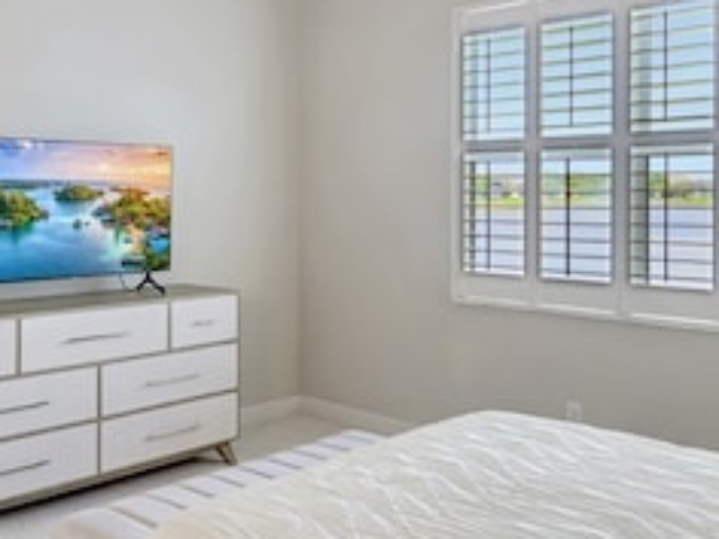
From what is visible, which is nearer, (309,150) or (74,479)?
(74,479)

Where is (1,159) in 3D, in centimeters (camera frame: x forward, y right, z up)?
(351, -151, 46)

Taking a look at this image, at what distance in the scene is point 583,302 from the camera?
4057 millimetres

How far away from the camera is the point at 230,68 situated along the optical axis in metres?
4.75

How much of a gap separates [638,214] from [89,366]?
2.46 meters

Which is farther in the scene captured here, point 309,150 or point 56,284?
point 309,150

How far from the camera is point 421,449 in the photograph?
2.54 m

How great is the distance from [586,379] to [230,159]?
220 cm

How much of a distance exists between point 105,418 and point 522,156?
90.0 inches

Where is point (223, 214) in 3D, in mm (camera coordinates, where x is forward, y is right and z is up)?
(4791, -773, 315)

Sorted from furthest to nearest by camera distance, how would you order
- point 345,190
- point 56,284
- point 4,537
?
point 345,190, point 56,284, point 4,537

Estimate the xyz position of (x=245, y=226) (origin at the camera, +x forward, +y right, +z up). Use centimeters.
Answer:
(491, -67, 25)

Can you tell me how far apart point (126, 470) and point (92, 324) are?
697mm

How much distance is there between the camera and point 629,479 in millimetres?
2353

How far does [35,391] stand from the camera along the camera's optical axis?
3.48 m

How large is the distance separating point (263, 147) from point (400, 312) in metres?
1.24

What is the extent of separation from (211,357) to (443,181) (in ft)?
4.86

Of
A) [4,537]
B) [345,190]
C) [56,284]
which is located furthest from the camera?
[345,190]

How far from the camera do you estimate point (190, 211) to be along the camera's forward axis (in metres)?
4.61

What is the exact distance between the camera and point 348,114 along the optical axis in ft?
16.1

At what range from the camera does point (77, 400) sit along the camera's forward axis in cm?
364

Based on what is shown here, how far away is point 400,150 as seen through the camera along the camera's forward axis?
15.4 feet

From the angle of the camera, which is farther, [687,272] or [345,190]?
[345,190]
